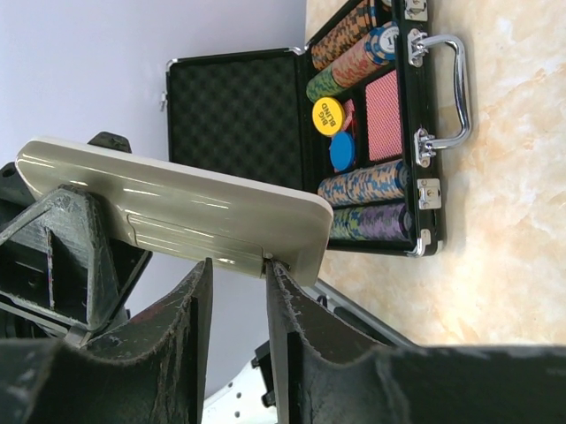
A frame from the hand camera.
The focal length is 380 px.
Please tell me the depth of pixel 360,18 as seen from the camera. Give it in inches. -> About 17.1 inches.
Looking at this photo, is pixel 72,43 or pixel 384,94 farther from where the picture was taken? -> Pixel 72,43.
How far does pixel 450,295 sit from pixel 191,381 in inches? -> About 13.7 inches.
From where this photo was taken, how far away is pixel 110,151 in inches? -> About 5.8 inches.
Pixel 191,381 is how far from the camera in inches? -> About 3.7 inches.
